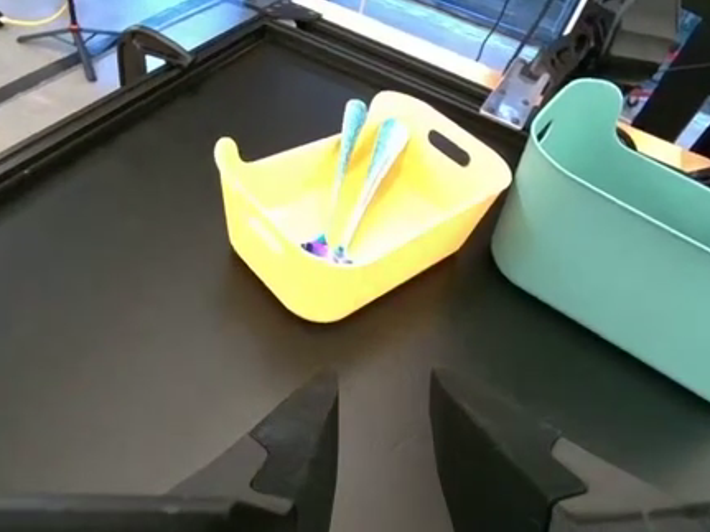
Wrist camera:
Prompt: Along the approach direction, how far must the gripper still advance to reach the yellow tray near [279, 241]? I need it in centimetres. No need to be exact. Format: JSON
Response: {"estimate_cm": 21}

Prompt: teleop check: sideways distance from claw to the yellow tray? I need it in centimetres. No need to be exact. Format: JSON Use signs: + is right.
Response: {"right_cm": -4}

